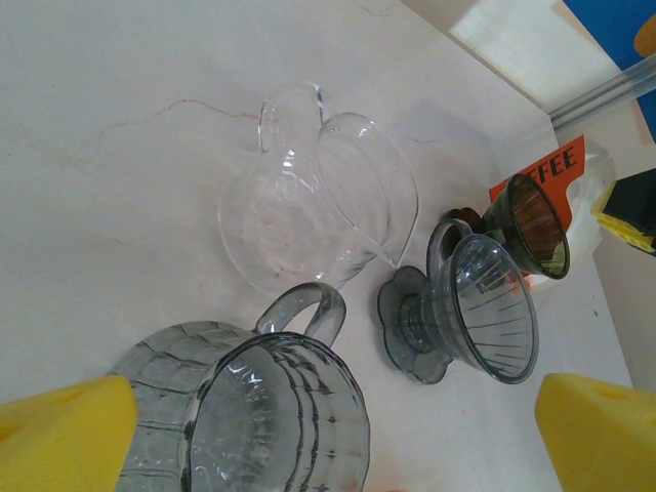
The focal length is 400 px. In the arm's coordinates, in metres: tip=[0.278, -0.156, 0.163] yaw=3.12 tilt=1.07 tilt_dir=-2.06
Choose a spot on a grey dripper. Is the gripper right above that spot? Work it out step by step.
Grey dripper: pixel (483, 322)
Going straight down, the gripper lands at: (144, 420)
Gap right in the image ≈ 0.232 m
Gap up in the image ≈ 0.075 m
Image right, in the arm's axes = (cos(yaw), sin(yaw)) = (cos(3.12), sin(3.12)) = (-1.000, 0.022)
Image up, in the arm's axes = (-sin(yaw), cos(yaw)) = (-0.022, -1.000)
Move = gap right * image right + gap up * image up = 0.232 * (-1.000, 0.022) + 0.075 * (-0.022, -1.000) = (-0.234, -0.070) m
Target = tip + move = (0.278, -0.156) + (-0.234, -0.070) = (0.044, -0.226) m
Length of the move = sqrt((-0.234)^2 + (-0.070)^2) = 0.244 m
Lined up (within 0.02 m)? 0.244 >= 0.02, so no
